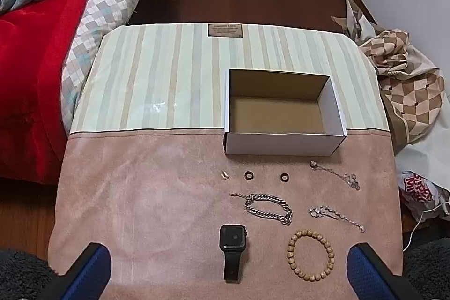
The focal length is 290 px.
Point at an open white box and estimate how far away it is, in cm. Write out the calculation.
Position in the image: (283, 112)
Opposite edges: (228, 112), (339, 115)
Span in pixels = sqrt((339 - 228)**2 + (115 - 112)**2) = 111 px
True span ~ 18.9 cm
Depth = focal length * true span / span in pixels = 290 * 18.9 / 111 = 49.4 cm
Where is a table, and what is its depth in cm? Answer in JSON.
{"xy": [141, 198], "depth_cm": 42.5}
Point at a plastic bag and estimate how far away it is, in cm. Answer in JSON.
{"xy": [419, 186], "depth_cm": 74.6}
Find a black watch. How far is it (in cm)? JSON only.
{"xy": [233, 248], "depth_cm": 35.5}
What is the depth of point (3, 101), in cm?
45.5
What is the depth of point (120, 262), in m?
0.383
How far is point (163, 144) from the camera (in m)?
0.465
